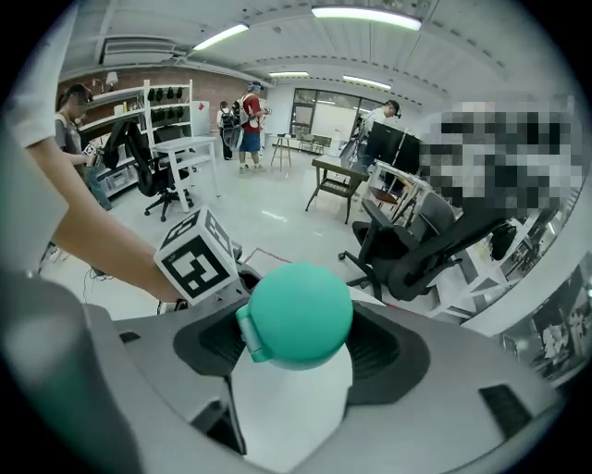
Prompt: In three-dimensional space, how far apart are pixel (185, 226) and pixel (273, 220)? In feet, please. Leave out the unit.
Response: 4.9

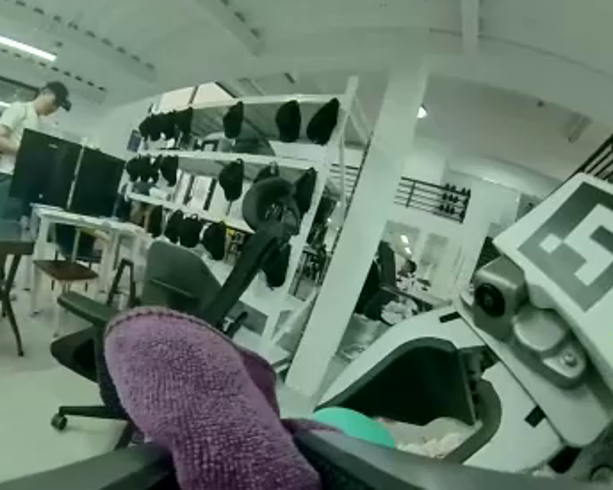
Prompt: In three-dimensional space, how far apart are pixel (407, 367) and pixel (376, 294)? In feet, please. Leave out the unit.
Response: 6.3

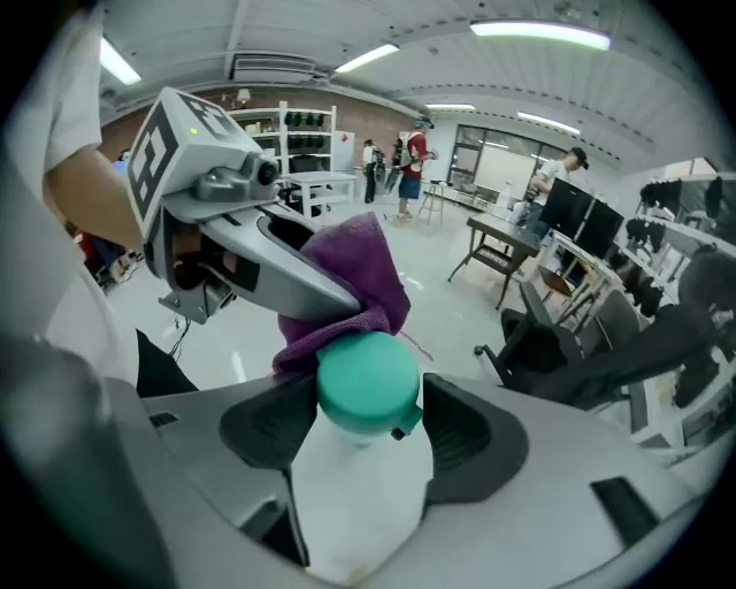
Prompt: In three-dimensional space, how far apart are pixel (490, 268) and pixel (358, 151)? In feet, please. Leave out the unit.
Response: 13.6

